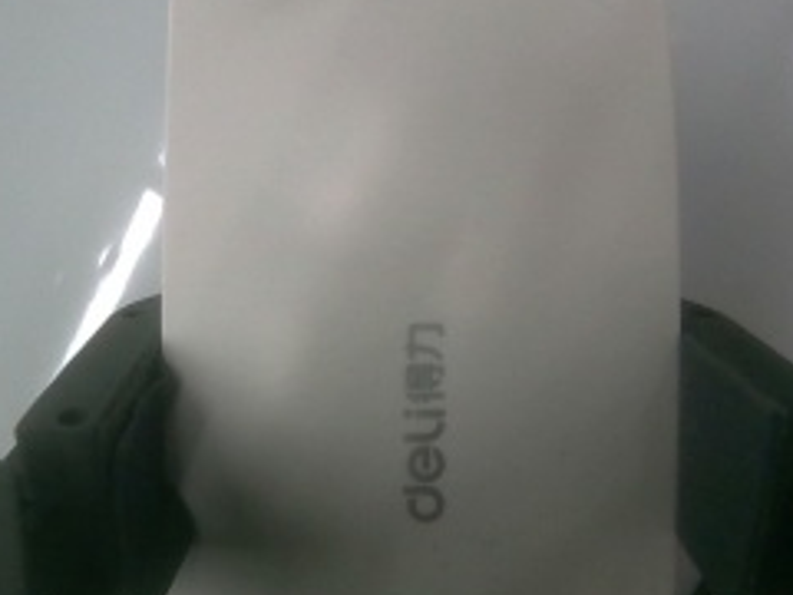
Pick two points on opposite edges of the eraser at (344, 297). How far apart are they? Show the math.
Physical size ≈ 5.9 cm
Opposite edges: (163, 297), (679, 297)
Apparent size = 679 - 163 = 516 px
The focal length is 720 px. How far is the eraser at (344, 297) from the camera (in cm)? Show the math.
Distance = focal length × physical size / apparent size = 720 × 5.9 / 516 = 8.2 cm
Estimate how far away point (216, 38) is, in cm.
8.4
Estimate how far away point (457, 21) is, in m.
0.082
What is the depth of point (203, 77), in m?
0.084
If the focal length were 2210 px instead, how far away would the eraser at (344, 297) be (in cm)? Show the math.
Distance = focal length × physical size / apparent size = 2210 × 5.9 / 516 = 25.3 cm
